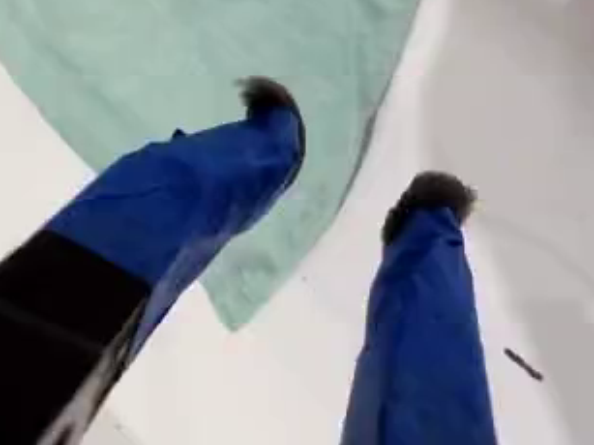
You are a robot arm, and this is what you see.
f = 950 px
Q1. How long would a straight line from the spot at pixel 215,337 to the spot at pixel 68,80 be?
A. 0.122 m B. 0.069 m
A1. A.

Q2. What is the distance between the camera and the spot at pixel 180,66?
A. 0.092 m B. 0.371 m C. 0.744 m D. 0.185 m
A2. B.

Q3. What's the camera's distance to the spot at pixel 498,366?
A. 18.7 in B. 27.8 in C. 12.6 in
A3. C.

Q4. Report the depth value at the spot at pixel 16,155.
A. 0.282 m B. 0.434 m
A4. B.

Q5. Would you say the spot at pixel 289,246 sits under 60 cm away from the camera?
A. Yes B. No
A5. A.

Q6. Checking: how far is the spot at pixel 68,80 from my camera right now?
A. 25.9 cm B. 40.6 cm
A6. B.

